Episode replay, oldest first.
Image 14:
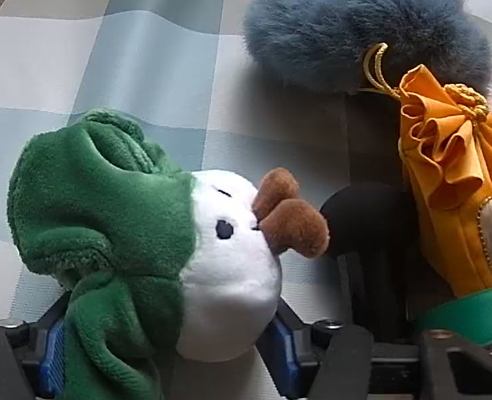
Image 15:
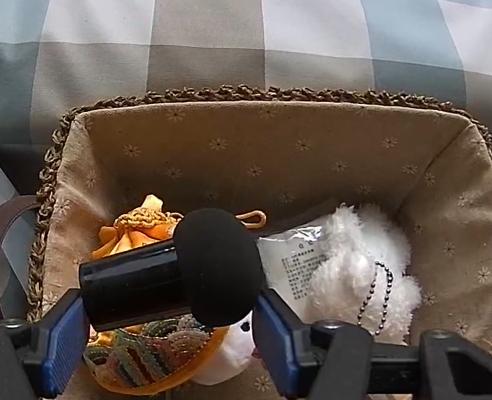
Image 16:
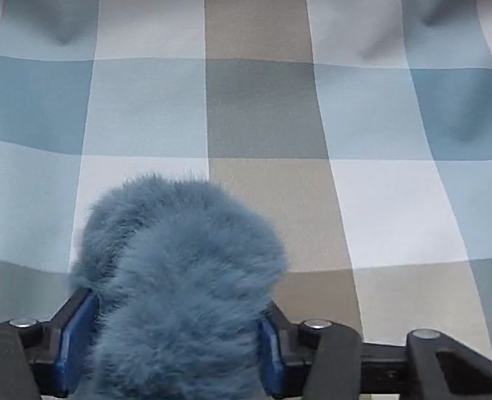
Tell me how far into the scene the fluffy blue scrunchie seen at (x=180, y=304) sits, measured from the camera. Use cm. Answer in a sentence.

The estimated depth of the fluffy blue scrunchie seen at (x=180, y=304) from the camera is 11.4 centimetres.

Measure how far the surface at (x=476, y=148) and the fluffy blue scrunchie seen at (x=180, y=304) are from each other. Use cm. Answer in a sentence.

The distance separating the surface at (x=476, y=148) and the fluffy blue scrunchie seen at (x=180, y=304) is roughly 22.5 centimetres.

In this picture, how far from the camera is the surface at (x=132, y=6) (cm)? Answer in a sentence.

Seen from the camera, the surface at (x=132, y=6) lies at a depth of 27.5 centimetres.

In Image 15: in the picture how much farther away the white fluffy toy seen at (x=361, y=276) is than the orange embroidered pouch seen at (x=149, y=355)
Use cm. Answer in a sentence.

Behind the orange embroidered pouch seen at (x=149, y=355), at a greater camera distance, sits the white fluffy toy seen at (x=361, y=276), by 4.3 centimetres.

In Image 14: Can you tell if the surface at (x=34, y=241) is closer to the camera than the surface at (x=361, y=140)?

yes

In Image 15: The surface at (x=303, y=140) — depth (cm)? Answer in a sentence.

The surface at (x=303, y=140) is at a depth of 26.5 centimetres.

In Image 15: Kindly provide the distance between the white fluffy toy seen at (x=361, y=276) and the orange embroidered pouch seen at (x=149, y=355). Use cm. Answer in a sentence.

The vector from the white fluffy toy seen at (x=361, y=276) to the orange embroidered pouch seen at (x=149, y=355) has a length of 10.4 centimetres.

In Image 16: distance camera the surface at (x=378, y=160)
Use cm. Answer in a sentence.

The distance between the lens and the surface at (x=378, y=160) is 25.9 centimetres.

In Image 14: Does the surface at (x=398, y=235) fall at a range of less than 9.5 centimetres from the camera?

no

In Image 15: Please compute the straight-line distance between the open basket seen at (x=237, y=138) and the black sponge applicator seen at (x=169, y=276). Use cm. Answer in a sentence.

As the crow flies, the open basket seen at (x=237, y=138) to the black sponge applicator seen at (x=169, y=276) is 13.8 centimetres.

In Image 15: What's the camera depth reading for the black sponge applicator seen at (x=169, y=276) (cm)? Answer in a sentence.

The image puts the black sponge applicator seen at (x=169, y=276) at a depth of 13.3 centimetres.

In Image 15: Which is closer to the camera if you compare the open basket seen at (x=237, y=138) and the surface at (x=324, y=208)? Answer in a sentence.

Weighing the open basket seen at (x=237, y=138) against the surface at (x=324, y=208) for camera distance, the nearer is the open basket seen at (x=237, y=138).

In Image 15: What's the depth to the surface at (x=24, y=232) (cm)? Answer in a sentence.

The surface at (x=24, y=232) is at a depth of 21.6 centimetres.

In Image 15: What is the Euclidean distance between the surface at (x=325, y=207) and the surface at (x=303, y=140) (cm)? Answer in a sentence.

The 3D distance between the surface at (x=325, y=207) and the surface at (x=303, y=140) comes to 5.7 centimetres.

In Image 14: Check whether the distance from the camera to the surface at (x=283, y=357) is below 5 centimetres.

no

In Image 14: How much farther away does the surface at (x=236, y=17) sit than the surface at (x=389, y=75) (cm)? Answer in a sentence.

The surface at (x=236, y=17) is farther from the camera than the surface at (x=389, y=75) by 7.5 centimetres.

